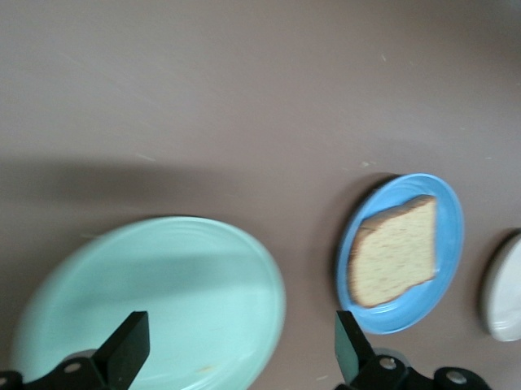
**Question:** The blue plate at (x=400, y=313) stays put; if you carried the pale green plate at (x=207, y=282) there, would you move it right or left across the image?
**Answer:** Right.

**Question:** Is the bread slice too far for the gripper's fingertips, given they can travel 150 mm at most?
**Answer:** Yes.

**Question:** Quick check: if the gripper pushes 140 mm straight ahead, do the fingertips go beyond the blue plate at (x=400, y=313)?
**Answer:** No.

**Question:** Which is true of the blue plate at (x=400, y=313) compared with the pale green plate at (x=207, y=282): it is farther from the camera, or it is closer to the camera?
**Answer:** Farther.

